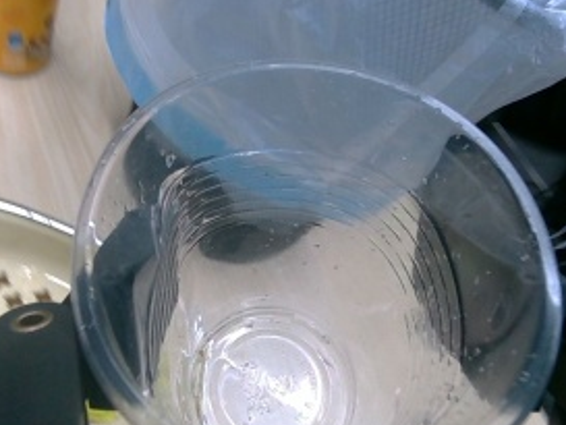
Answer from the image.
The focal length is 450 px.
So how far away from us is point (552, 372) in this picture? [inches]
2.9
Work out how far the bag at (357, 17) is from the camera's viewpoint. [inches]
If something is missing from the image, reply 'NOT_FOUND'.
7.1
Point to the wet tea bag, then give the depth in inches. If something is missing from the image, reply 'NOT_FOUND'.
NOT_FOUND
